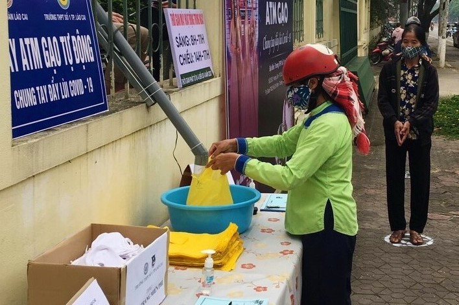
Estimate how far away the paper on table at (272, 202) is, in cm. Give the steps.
Opposite edges: (260, 207), (285, 207)
Real size ≈ 16.2 cm
Size in pixels = 285 − 260 = 25 px
Focal length ≈ 670 px
Depth = focal length × real size / size in pixels = 670 × 16.2 / 25 = 434.2 cm
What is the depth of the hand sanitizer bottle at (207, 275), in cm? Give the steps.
Opposite edges: (208, 249), (207, 295)
Real size ≈ 19.4 cm
Size in pixels = √((208 − 207)² + (295 − 249)²) = 46 px
Depth = focal length × real size / size in pixels = 670 × 19.4 / 46 = 282.6 cm
